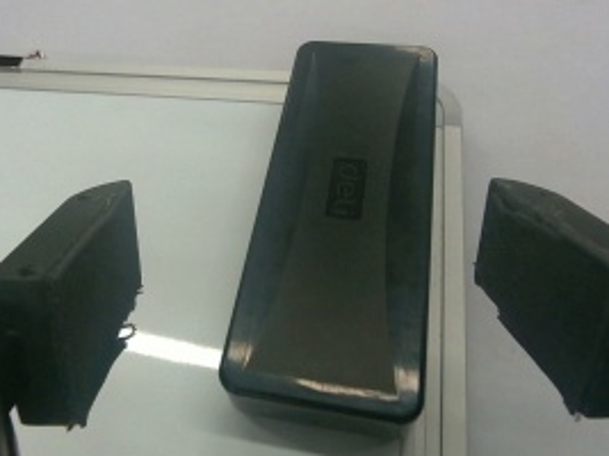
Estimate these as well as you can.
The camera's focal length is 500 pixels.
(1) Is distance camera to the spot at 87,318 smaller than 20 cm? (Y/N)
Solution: Y.
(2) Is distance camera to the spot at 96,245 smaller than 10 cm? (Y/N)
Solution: Y.
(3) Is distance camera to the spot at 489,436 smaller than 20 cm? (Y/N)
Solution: Y.
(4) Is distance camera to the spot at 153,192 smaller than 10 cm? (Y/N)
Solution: N.
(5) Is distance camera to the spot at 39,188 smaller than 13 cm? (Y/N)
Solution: N.
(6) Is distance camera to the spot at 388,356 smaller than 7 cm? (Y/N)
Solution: N.
